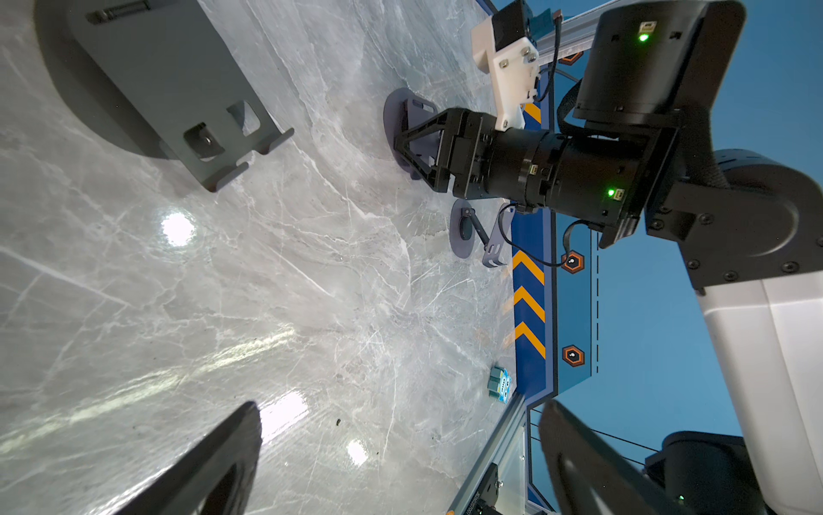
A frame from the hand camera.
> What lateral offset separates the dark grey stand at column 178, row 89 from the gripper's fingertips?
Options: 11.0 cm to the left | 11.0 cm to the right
11.0 cm to the left
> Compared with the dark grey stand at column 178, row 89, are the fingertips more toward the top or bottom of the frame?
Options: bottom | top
bottom
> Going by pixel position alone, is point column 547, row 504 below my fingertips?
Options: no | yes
yes
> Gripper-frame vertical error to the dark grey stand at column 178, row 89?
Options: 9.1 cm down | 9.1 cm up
9.1 cm up
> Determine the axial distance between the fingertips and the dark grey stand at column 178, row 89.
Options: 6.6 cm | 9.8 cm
9.8 cm
